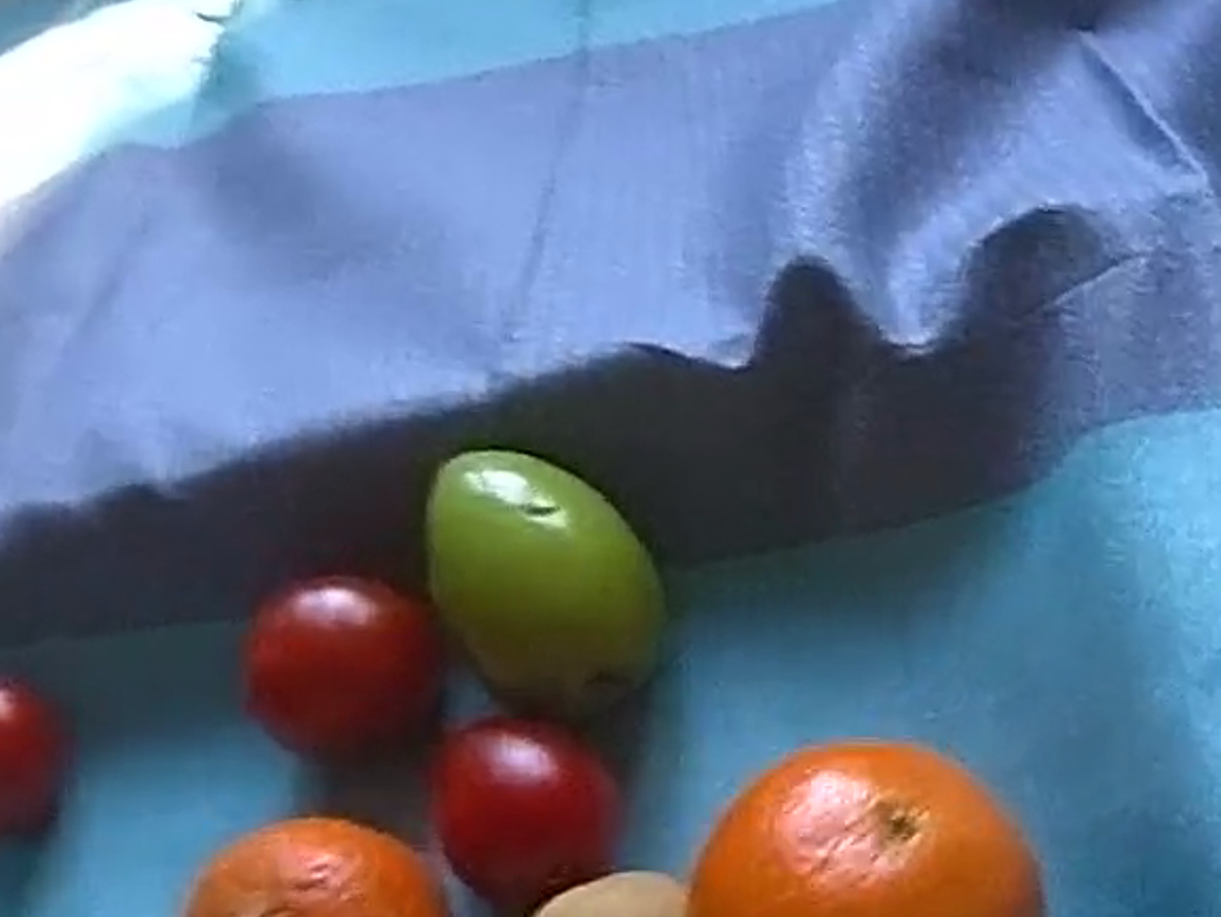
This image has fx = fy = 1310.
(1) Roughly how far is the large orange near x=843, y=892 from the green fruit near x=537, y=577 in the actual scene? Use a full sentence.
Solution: Going straight from the large orange near x=843, y=892 to the green fruit near x=537, y=577 covers 72 mm.
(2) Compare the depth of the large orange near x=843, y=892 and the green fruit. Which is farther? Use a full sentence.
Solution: Between the large orange near x=843, y=892 and the green fruit, the one lying at greater depth is the green fruit.
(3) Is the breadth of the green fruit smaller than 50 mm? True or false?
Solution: True.
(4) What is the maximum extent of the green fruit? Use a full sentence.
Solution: A ruler laid along the green fruit would read about 45 mm.
